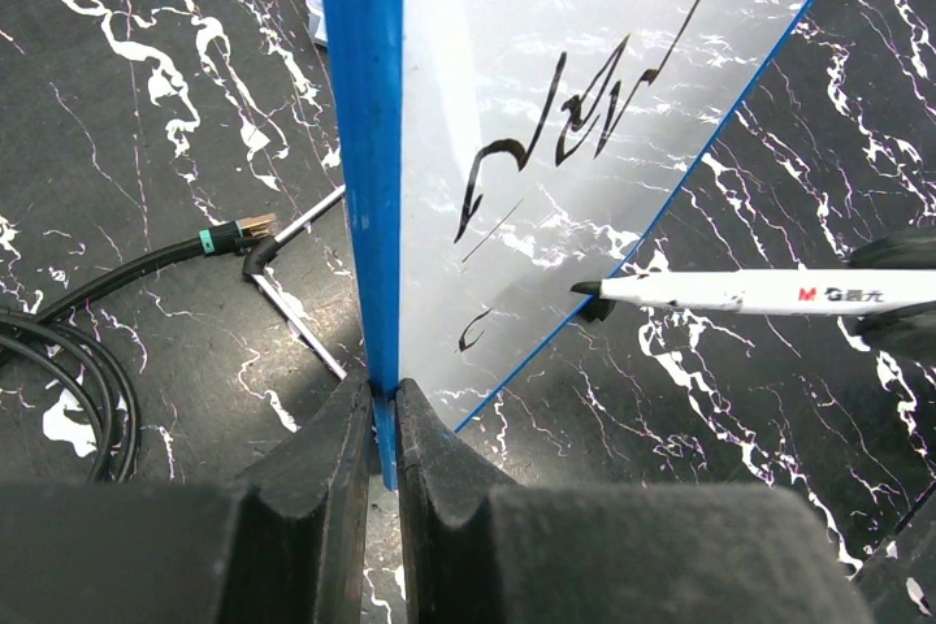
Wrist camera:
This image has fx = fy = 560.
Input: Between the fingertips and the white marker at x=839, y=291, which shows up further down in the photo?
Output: the fingertips
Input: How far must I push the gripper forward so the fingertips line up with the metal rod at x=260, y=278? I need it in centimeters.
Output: ~13.6 centimeters
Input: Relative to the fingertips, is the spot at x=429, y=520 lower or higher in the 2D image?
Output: lower
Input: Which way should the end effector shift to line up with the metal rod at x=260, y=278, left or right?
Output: left
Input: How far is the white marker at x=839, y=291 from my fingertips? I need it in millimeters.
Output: ~104 millimeters
